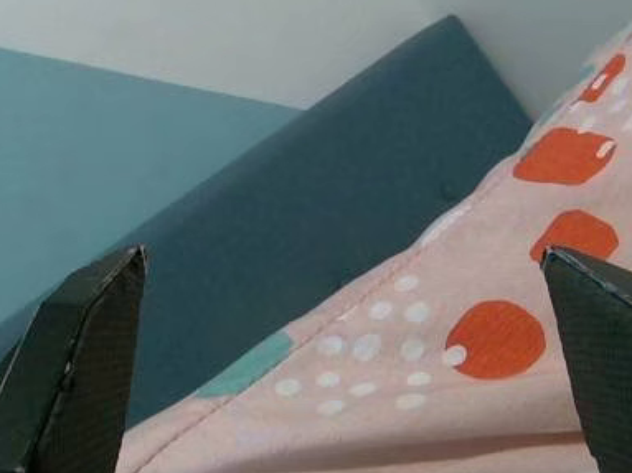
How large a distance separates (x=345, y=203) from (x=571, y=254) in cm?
71.2

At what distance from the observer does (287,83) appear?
897 millimetres

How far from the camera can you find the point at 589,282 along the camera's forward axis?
0.329ft

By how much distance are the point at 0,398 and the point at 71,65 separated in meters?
0.784

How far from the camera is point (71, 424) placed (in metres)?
0.078

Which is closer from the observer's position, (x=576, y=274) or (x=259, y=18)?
(x=576, y=274)

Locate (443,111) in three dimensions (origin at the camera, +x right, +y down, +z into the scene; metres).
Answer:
(0.171, -0.170, 0.899)

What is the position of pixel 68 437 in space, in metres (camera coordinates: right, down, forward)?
(-0.028, 0.023, 0.077)

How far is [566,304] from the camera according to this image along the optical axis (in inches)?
4.25

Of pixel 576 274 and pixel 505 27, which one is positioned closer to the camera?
pixel 576 274

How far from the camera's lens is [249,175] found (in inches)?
30.86

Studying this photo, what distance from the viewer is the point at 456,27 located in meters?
0.936

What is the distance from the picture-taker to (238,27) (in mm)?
855

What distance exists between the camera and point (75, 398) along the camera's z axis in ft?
0.257

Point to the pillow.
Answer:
(471,272)

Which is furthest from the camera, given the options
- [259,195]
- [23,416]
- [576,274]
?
[259,195]

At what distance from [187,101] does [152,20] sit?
10.8 cm

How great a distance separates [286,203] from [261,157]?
0.205 feet
